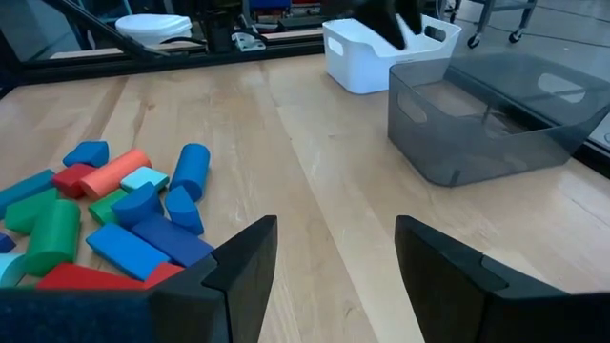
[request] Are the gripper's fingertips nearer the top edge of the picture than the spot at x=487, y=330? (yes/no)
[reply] yes
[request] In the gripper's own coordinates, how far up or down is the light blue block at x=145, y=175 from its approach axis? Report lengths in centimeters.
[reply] down 5.5 cm
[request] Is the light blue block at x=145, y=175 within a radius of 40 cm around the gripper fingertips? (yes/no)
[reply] yes
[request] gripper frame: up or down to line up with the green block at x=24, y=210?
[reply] down
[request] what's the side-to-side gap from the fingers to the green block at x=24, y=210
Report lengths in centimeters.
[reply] left 25.9 cm
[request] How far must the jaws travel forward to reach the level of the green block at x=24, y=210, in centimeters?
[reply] 14.4 cm
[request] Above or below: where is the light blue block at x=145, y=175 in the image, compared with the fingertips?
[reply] above
